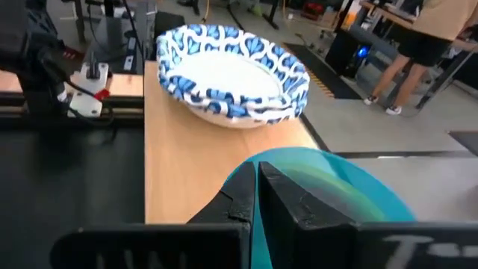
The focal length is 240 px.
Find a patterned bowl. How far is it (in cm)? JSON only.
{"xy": [237, 79], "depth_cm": 32.1}
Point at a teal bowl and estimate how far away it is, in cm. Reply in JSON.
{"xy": [339, 182], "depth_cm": 17.3}
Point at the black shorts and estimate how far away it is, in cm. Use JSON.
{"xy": [422, 47], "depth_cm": 214.6}
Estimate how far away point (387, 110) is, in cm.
253.5
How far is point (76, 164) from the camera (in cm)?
36.7
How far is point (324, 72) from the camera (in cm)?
297.4
